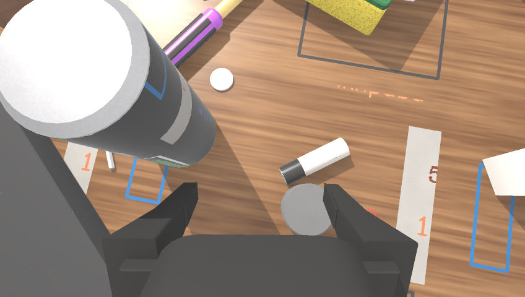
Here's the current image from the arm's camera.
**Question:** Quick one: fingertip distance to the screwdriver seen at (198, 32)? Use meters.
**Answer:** about 0.130 meters

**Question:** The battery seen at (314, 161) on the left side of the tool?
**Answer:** no

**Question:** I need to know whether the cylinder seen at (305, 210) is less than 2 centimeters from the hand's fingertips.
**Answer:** no

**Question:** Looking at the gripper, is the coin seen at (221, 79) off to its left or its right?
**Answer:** left

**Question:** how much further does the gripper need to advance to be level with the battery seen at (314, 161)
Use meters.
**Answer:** about 0.041 meters

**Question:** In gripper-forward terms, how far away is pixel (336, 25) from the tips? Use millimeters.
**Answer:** about 104 millimeters

